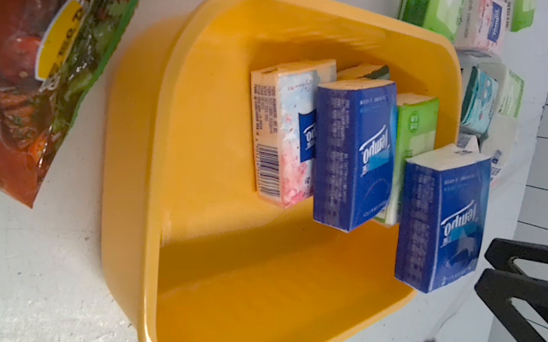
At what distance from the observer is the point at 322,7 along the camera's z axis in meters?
0.175

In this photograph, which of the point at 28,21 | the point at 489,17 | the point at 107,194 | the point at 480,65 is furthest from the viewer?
the point at 480,65

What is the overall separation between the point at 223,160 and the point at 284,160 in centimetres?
3.5

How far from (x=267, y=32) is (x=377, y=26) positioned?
0.178ft

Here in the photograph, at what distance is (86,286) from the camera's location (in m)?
0.194

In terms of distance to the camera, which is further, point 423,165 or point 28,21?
point 423,165

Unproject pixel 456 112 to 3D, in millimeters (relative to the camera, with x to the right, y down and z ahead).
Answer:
(115, -38, 299)

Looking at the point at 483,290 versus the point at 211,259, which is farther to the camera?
the point at 483,290

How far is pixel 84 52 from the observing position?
0.450 feet

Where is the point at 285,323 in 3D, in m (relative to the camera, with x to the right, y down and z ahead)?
(0.004, 0.076, 0.240)

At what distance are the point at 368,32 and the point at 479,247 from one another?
153 mm

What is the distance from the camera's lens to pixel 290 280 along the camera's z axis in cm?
27.5

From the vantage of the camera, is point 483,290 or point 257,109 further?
point 483,290

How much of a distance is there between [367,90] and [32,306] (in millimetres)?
189

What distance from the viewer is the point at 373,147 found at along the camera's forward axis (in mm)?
242

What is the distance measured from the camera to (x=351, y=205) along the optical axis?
0.786 feet

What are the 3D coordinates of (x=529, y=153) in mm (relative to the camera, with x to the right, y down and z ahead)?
(389, -31, 745)

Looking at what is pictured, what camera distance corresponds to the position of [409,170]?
269mm

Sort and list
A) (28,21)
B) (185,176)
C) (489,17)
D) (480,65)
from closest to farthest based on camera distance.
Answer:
(28,21) < (185,176) < (489,17) < (480,65)

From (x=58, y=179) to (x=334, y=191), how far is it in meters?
0.145

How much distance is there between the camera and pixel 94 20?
0.136 meters

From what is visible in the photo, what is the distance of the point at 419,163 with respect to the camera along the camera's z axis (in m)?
0.266

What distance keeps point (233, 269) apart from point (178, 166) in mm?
80
